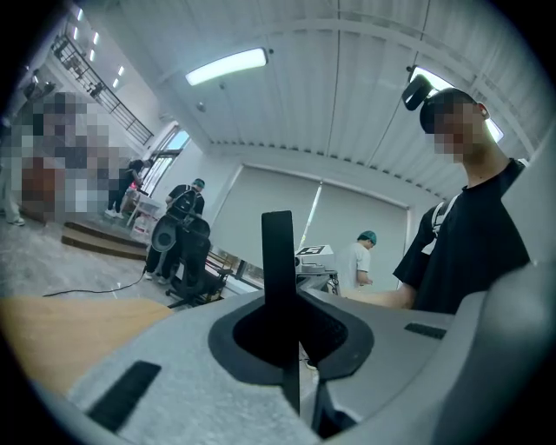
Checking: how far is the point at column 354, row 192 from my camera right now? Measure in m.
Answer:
roughly 2.203 meters
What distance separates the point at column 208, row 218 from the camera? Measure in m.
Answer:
roughly 2.389 meters
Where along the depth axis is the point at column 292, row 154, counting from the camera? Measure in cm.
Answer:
roughly 235.3 centimeters
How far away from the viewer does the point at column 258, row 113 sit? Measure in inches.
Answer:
roughly 69.4 inches
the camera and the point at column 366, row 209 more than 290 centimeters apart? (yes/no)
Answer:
no
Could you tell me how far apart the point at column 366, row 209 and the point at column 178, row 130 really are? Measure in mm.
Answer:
roughly 7501 millimeters
